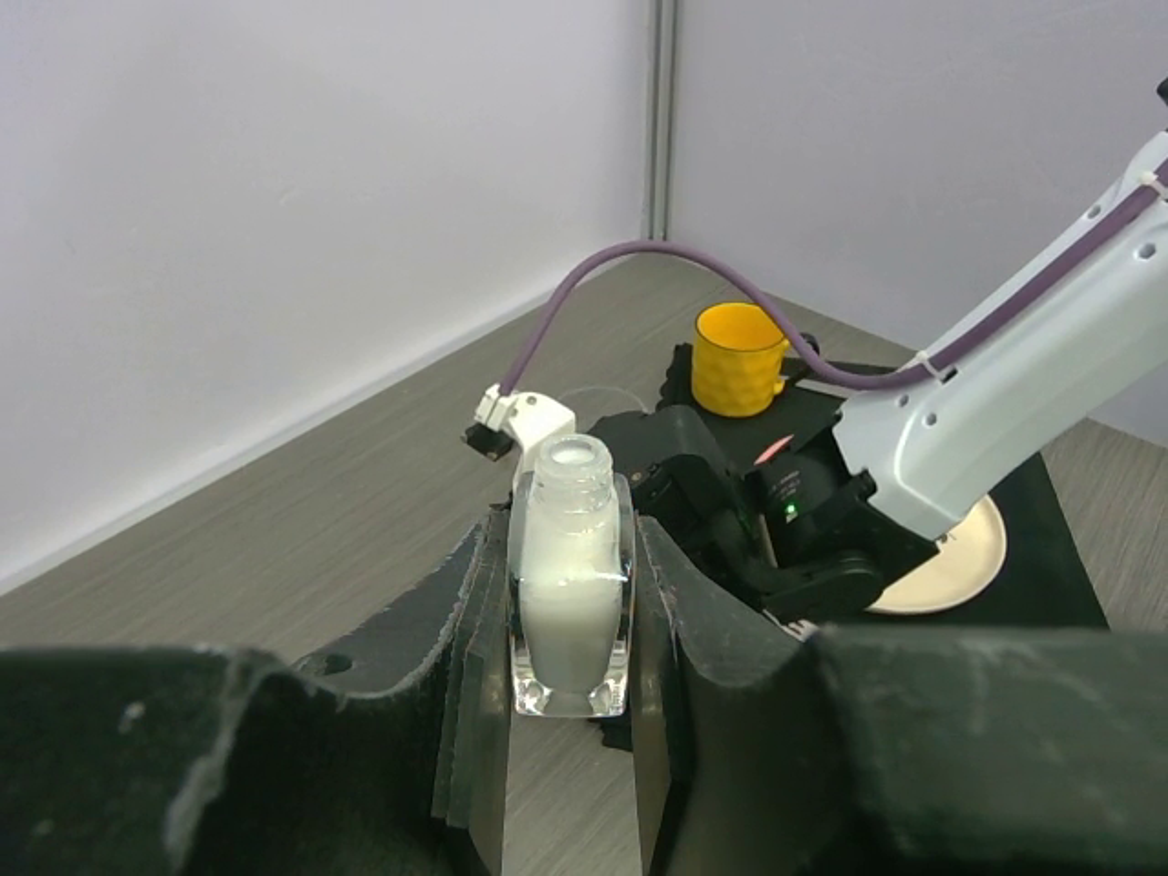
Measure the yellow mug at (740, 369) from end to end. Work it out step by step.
Real size ≈ 11.4 cm
Opposite edges: (740, 303), (740, 417)
Apparent size = 417 − 303 = 114 px
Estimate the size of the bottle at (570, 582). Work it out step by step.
Real size ≈ 4.8 cm
Opposite edges: (570, 435), (570, 716)
Apparent size = 716 − 435 = 281 px
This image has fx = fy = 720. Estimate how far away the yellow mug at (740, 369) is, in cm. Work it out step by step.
Distance = focal length × real size / apparent size = 720 × 11.4 / 114 = 72.0 cm
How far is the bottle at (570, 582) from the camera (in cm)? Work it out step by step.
Distance = focal length × real size / apparent size = 720 × 4.8 / 281 = 12.3 cm
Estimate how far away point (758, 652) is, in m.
0.076
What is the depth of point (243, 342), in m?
0.674
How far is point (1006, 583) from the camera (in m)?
0.546
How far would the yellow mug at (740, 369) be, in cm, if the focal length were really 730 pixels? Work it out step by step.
Distance = focal length × real size / apparent size = 730 × 11.4 / 114 = 73.0 cm
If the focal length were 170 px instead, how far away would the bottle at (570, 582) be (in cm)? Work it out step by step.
Distance = focal length × real size / apparent size = 170 × 4.8 / 281 = 2.9 cm
